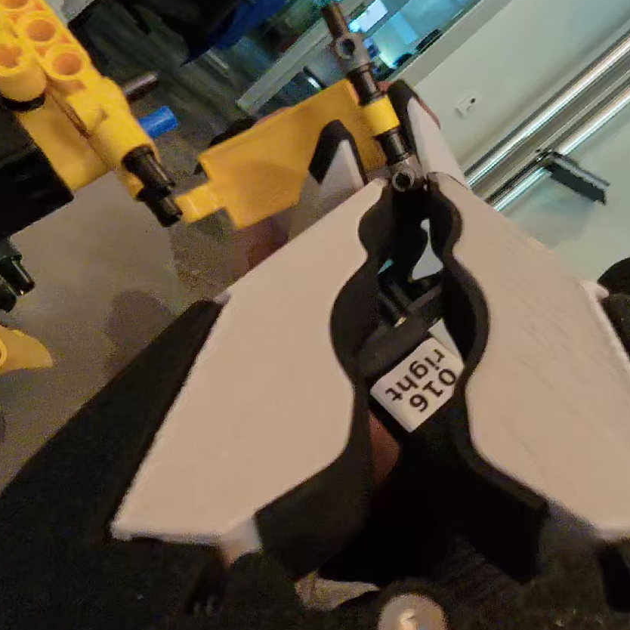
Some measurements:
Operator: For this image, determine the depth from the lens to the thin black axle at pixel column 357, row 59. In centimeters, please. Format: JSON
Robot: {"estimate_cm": 13}
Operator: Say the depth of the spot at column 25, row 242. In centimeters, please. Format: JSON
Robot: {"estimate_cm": 27}
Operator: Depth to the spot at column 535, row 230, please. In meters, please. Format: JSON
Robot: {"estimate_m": 2.78}
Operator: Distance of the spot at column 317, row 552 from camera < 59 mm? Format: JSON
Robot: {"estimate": false}
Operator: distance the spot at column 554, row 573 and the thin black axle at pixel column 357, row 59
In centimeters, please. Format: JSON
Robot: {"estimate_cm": 11}
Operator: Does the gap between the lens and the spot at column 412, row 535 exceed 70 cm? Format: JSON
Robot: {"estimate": false}
